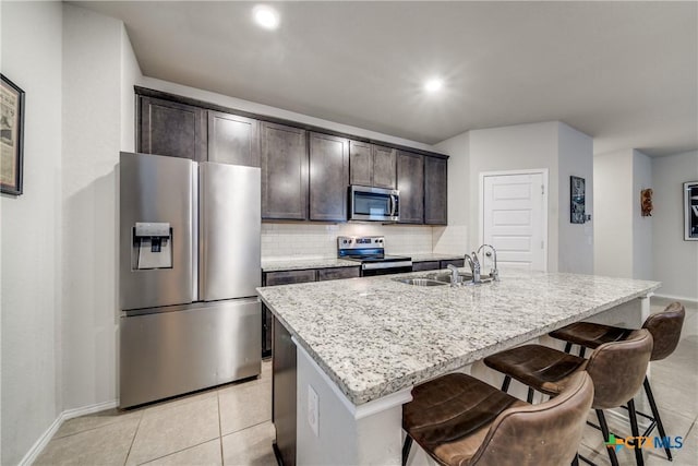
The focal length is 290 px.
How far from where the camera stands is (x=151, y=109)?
240 cm

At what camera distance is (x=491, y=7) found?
6.07ft

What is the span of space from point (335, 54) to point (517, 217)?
10.2 feet

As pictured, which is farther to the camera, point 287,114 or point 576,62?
point 287,114

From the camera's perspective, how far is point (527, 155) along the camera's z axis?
3.84 metres

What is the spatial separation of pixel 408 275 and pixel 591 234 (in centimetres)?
393

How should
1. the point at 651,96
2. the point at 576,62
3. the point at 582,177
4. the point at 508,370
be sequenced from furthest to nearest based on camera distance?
the point at 582,177 → the point at 651,96 → the point at 576,62 → the point at 508,370

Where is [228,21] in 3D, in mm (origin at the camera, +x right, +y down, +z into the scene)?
(-838, -1471, 1983)

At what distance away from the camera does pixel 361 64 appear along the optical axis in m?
2.51

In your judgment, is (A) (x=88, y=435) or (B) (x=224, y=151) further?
(B) (x=224, y=151)

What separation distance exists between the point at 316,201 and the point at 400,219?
129 cm

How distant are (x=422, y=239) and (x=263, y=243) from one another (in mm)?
2547

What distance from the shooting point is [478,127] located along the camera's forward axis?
394 cm

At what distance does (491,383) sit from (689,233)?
21.3 feet

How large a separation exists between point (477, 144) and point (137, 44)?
392cm

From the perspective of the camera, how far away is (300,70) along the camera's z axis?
2582 mm

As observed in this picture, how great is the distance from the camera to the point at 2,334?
135cm

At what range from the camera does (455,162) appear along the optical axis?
432cm

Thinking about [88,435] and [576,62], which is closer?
[88,435]

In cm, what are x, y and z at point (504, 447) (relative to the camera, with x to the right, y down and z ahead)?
(33, 46, 61)

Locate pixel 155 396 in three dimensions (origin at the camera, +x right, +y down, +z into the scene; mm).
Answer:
(-1359, 1148, 2002)

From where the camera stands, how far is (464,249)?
13.7 feet

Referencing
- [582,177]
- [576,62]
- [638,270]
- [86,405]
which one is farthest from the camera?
[638,270]
